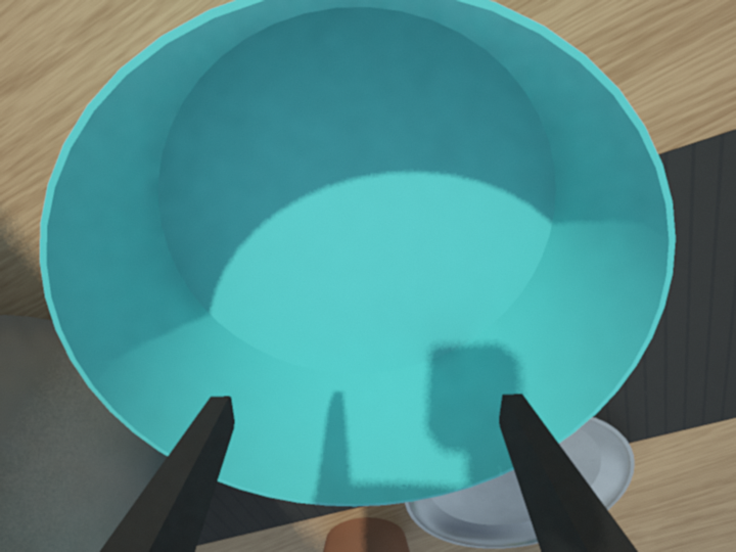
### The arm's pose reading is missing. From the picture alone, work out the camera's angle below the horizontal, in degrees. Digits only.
58

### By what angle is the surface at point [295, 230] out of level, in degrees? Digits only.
0

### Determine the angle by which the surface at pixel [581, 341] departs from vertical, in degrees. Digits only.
4

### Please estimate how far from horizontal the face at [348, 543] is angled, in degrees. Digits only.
82

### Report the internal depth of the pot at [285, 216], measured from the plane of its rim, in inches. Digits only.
3.0

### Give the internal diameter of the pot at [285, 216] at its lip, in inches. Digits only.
7.7

